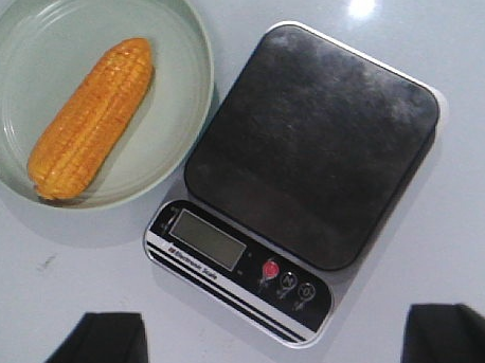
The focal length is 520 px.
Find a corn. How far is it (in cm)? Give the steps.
Location: (69, 153)
Edge pixels: (41, 196), (145, 39)
Apparent span = sqrt((145 - 41)^2 + (196 - 39)^2) = 188 px
Physical span: about 14.0 cm
Depth = focal length * physical span / apparent span = 520 * 14.0 / 188 = 38.7 cm
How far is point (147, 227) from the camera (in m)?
0.38
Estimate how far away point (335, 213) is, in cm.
34.9
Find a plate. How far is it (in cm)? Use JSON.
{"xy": [50, 37], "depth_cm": 43.5}
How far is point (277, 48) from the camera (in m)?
0.37
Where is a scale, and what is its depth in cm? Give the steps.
Location: (319, 138)
Edge pixels: (221, 303), (365, 55)
Apparent span = sqrt((365 - 221)^2 + (303 - 55)^2) = 287 px
Physical span: about 20.0 cm
Depth = focal length * physical span / apparent span = 520 * 20.0 / 287 = 36.2 cm
